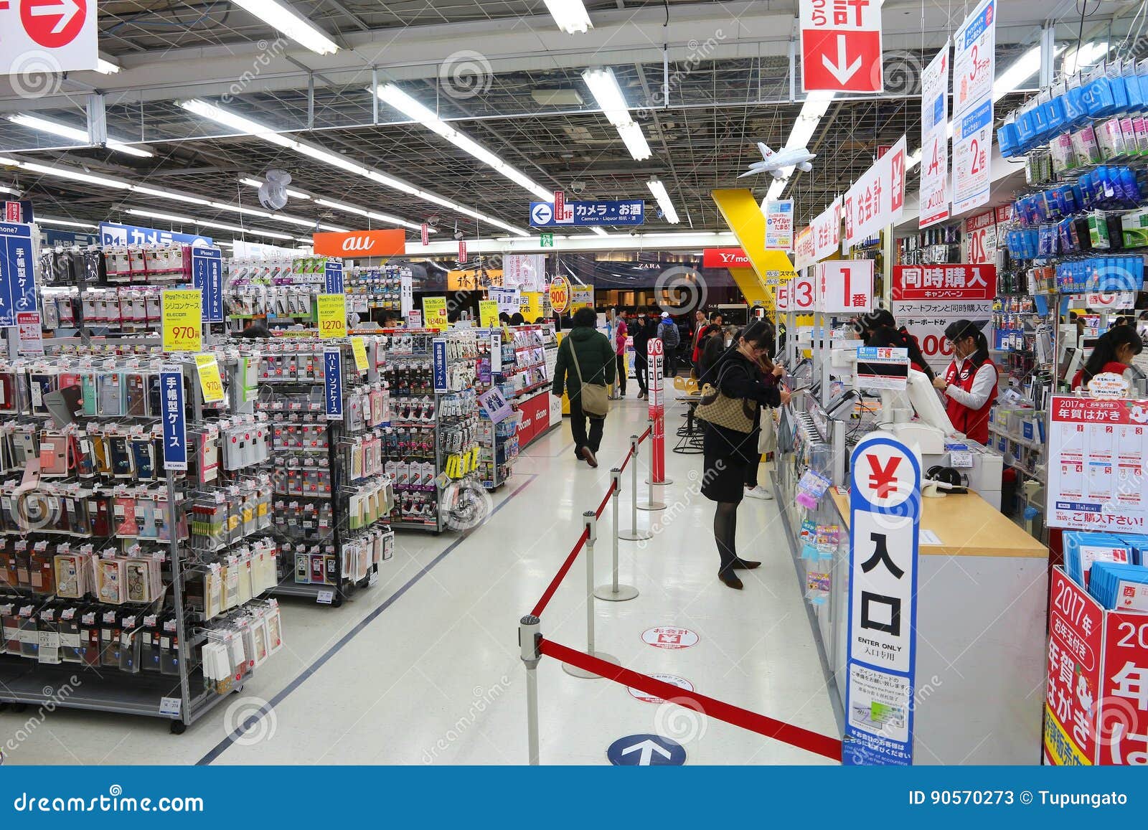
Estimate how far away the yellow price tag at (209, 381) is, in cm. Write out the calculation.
Endpoints: (204, 353), (215, 403)
True size ≈ 24.0 cm
Apparent size = √((215 - 204)² + (403 - 353)²) = 51 px
Focal length ≈ 760 px
Distance = focal length × true size / apparent size = 760 × 24.0 / 51 = 357.6 cm
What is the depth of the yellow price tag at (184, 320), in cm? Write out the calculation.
Endpoints: (181, 289), (182, 351)
True size ≈ 30.3 cm
Apparent size = √((182 - 181)² + (351 - 289)²) = 62 px
Distance = focal length × true size / apparent size = 760 × 30.3 / 62 = 371.4 cm
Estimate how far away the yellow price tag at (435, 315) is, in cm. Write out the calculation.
Endpoints: (435, 296), (435, 330)
True size ≈ 32.7 cm
Apparent size = 330 - 296 = 34 px
Distance = focal length × true size / apparent size = 760 × 32.7 / 34 = 730.9 cm
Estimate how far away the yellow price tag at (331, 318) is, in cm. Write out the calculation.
Endpoints: (331, 293), (332, 337)
True size ≈ 31.7 cm
Apparent size = √((332 - 331)² + (337 - 293)²) = 44 px
Distance = focal length × true size / apparent size = 760 × 31.7 / 44 = 547.5 cm
